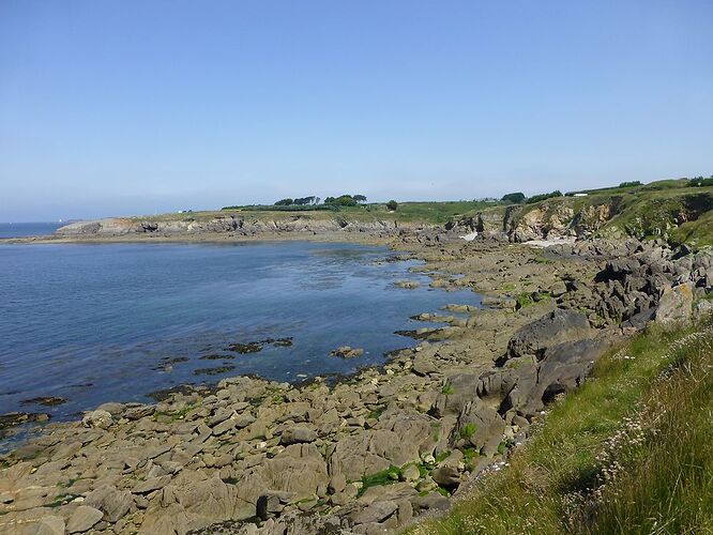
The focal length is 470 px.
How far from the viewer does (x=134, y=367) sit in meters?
30.8

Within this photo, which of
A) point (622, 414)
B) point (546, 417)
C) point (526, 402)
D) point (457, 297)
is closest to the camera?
point (622, 414)

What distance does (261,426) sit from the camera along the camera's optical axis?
20.6 metres

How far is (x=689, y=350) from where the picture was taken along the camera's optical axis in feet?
30.4

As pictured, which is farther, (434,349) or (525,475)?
(434,349)

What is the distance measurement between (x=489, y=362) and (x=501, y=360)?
1.06 metres

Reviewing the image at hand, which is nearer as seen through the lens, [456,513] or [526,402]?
[456,513]

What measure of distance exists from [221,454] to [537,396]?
1236 cm

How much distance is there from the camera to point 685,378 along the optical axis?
22.6 feet

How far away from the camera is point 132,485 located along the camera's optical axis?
1645cm

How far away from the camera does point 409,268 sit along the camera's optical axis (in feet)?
246

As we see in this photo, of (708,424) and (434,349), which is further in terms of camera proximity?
(434,349)

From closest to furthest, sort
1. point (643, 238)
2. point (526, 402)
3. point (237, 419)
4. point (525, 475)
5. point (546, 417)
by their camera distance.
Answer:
point (525, 475) < point (546, 417) < point (526, 402) < point (237, 419) < point (643, 238)

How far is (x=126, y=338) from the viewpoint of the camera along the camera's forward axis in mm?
37344

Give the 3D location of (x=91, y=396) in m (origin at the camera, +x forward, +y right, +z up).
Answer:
(26.19, -14.70, -7.16)

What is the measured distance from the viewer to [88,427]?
22.1m

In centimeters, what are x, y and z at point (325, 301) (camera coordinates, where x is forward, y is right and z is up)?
(5112, -330, -365)

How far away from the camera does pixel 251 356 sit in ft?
108

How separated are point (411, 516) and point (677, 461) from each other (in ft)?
27.5

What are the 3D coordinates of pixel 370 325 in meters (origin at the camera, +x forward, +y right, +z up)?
(40.06, 1.23, -4.95)

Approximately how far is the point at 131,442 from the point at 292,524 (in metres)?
11.2

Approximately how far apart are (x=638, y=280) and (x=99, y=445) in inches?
1524

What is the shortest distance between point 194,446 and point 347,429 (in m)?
6.24
